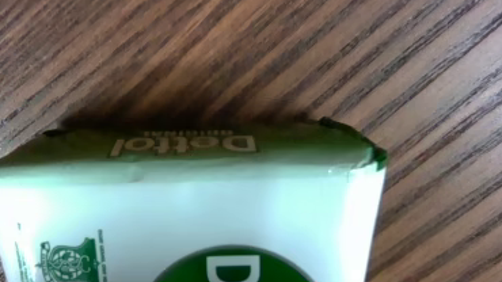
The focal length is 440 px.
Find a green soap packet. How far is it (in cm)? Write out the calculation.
Pixel: (183, 236)
Endpoints: (3, 266), (366, 264)
Apparent size = sqrt((366 - 3)**2 + (266 - 264)**2) = 363 px
True size ~ 5.1 cm
Distance from the camera = focal length * true size / apparent size = 440 * 5.1 / 363 = 6.2 cm
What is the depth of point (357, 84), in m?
0.08
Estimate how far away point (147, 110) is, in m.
0.08
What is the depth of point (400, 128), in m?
0.08
